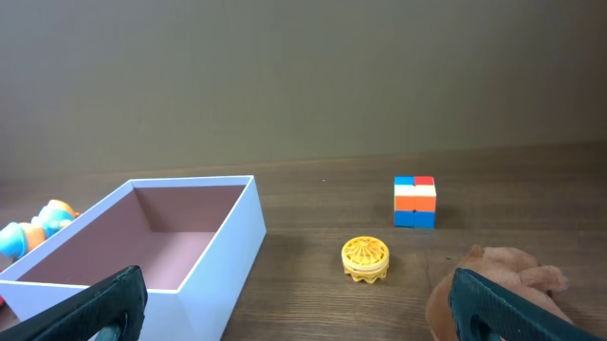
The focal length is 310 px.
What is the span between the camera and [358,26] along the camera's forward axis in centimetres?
51.5

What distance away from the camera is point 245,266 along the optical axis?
353 millimetres

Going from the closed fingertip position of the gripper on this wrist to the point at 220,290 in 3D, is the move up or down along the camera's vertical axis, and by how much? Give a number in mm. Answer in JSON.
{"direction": "down", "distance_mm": 79}

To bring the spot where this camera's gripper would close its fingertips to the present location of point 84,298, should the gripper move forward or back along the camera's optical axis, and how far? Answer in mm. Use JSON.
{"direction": "back", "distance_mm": 25}

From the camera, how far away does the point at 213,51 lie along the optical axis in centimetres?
56.8

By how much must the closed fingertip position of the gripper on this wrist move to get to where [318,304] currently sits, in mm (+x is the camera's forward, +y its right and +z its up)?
(218, 18, -103)

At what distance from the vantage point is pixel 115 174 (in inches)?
28.13

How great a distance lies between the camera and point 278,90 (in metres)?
0.586

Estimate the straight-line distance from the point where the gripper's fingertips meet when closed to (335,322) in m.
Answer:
0.229

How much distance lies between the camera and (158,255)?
416 mm

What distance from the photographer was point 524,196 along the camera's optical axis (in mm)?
429

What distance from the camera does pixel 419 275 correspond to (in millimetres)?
329

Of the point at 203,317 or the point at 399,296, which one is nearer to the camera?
the point at 203,317

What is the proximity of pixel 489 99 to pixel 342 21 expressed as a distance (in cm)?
29.3

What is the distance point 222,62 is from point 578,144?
25.85 inches

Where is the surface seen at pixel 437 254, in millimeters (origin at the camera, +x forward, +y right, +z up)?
(353, 158, -98)

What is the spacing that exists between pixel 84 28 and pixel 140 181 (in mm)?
371

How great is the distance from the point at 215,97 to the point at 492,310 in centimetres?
60.3

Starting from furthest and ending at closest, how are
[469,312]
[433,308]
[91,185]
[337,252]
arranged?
[91,185] → [337,252] → [433,308] → [469,312]

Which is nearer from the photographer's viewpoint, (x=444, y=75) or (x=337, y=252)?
(x=337, y=252)

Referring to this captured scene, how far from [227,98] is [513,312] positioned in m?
0.597

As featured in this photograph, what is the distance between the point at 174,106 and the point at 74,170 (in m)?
0.342

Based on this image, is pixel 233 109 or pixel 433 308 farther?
pixel 233 109

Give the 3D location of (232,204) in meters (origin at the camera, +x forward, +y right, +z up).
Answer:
(0.417, -0.092, -0.047)

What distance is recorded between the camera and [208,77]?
59.1 cm

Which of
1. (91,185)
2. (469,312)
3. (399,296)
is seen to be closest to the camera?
(469,312)

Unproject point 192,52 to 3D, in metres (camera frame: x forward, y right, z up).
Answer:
(0.574, -0.204, 0.219)
